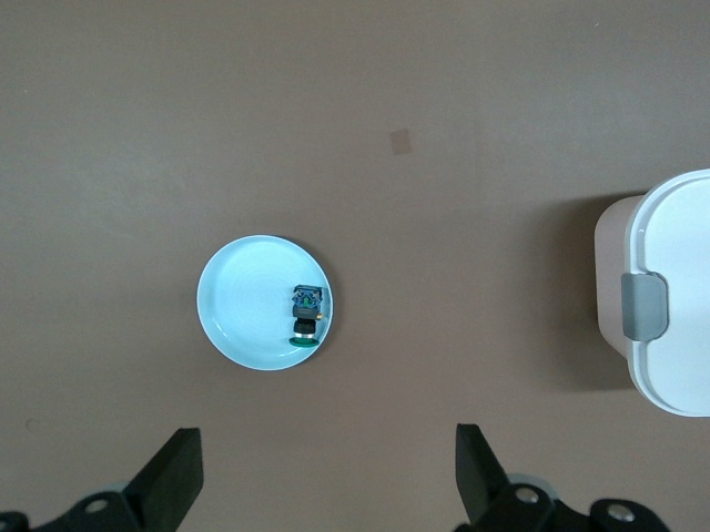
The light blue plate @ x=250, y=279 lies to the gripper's left.
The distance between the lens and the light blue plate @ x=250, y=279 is 58.5 cm.
